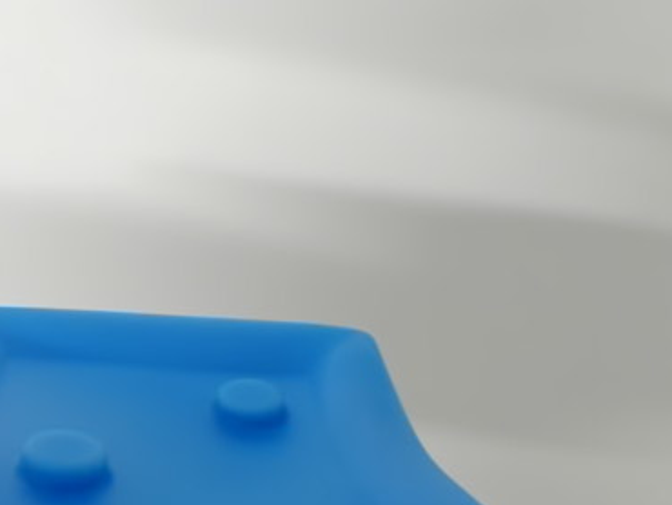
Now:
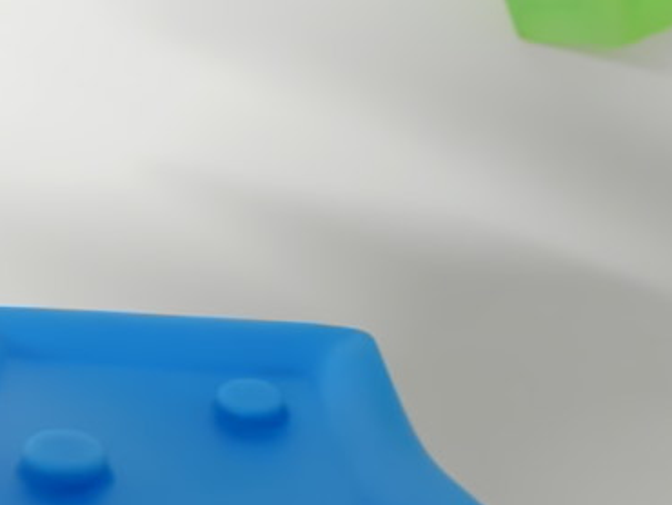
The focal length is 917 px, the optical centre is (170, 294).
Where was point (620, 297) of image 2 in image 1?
out of view
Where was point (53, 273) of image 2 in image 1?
[193, 121]
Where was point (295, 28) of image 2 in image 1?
out of view
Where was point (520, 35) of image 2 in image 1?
out of view
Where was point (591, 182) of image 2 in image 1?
out of view
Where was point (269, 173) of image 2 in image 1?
out of view
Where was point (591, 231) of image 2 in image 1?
out of view
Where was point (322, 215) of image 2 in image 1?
out of view
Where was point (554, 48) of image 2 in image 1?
out of view
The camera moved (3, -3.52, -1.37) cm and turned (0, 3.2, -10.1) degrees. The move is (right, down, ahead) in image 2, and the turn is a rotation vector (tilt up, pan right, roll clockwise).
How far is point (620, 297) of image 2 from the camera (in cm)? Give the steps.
In image 1: out of view, so can't triangulate
Estimated depth ~ 23.3 cm
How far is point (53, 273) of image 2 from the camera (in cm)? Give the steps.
In image 1: (193, 121)
Lens distortion: small
Without the rotation = (193, 121) rotated by (0, -3.2, 10.1) degrees = (172, 123)
Disparity in y = 123 - 273 = -150 px
Pixels from centre = 123 - 294 = -171 px
Depth = (focal length * move down - pixels from centre * move ahead) / disparity = (917 * (-3.52) - (-171) * (-1.37)) / (-150) = (-3227.84 - 234.27) / (-150) = -3462.11 / (-150) = 23.1 cm
